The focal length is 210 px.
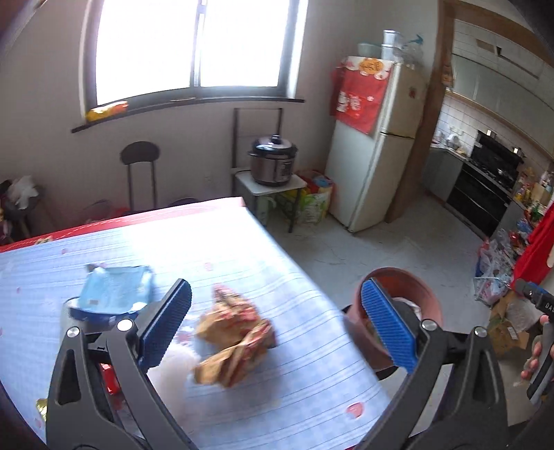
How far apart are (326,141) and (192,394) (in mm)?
1868

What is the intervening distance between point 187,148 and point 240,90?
1.802 ft

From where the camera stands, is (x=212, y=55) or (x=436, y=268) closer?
(x=212, y=55)

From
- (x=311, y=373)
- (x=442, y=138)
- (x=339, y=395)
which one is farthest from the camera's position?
(x=442, y=138)

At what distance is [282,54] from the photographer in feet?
4.052

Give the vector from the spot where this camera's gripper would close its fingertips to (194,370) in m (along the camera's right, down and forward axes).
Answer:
(-0.103, 0.153, 0.074)

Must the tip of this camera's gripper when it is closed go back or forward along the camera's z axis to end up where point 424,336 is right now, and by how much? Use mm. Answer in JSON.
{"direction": "back", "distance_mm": 75}

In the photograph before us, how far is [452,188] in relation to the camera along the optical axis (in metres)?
2.189

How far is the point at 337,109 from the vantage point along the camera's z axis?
4.666ft

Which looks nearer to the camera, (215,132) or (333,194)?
(215,132)

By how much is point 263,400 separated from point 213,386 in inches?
2.92

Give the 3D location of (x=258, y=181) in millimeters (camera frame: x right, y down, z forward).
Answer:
(-114, -244, 1279)

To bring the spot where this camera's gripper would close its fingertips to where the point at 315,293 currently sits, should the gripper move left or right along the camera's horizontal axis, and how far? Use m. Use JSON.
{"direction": "right", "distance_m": 0.066}

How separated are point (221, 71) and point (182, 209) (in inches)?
44.76

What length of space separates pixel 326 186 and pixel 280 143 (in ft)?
2.050

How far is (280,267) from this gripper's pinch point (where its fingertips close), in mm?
272

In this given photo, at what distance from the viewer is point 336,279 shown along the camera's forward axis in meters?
1.309

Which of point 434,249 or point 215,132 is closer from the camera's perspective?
point 215,132

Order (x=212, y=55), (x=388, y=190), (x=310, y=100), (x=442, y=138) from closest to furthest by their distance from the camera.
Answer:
(x=212, y=55)
(x=310, y=100)
(x=388, y=190)
(x=442, y=138)

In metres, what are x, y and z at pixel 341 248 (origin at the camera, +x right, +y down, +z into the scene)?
(0.485, 0.203, 1.545)

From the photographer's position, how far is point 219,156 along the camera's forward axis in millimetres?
1365

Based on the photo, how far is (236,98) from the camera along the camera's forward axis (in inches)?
45.72

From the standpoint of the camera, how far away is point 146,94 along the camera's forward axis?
939 mm

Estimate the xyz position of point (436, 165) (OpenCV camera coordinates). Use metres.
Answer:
(2.220, -0.775, 2.283)

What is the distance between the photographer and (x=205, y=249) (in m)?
0.441

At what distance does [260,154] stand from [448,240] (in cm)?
215.3

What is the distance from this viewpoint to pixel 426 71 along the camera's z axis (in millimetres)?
1003
